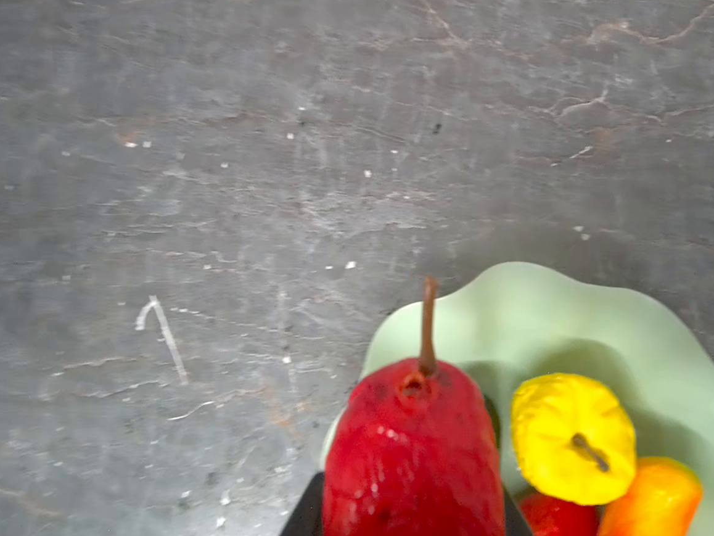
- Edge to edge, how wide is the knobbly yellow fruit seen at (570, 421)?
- 0.063 metres
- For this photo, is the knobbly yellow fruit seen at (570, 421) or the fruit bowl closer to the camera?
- the knobbly yellow fruit
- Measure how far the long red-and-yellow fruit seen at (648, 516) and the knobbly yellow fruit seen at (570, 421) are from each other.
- 0.055 metres
